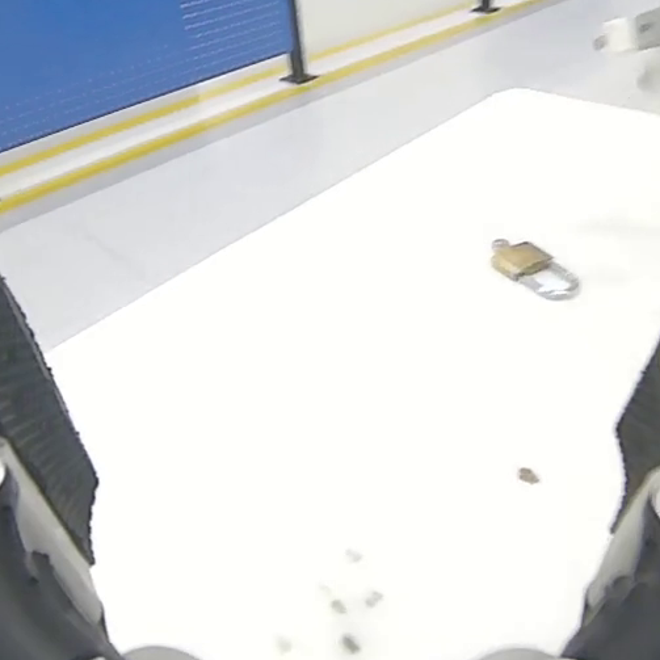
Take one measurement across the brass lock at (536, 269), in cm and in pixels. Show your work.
Physical span ≈ 8.5 cm
Endpoints: (492, 245), (577, 292)
Apparent span = sqrt((577 - 492)^2 + (292 - 245)^2) = 97 px
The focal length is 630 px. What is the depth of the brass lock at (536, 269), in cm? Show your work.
Distance = focal length * physical span / apparent span = 630 * 8.5 / 97 = 55.2 cm
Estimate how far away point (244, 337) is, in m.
0.48
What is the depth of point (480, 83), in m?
2.75
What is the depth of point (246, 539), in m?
0.34
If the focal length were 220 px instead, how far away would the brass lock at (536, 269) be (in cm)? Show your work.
Distance = focal length * physical span / apparent span = 220 * 8.5 / 97 = 19.3 cm
